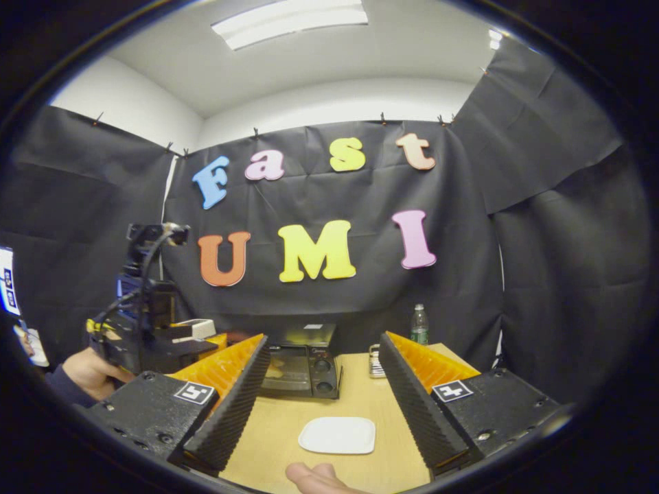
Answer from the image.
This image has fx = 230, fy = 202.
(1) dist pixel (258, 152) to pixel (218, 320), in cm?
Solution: 117.8 centimetres
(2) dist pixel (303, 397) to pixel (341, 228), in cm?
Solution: 84.1 centimetres
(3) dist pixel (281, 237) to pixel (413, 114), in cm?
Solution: 145.3 centimetres
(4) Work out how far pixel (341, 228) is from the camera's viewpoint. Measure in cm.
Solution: 107.3 centimetres
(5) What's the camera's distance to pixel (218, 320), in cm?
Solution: 97.7 centimetres
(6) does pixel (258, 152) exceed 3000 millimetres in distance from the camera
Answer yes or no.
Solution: no
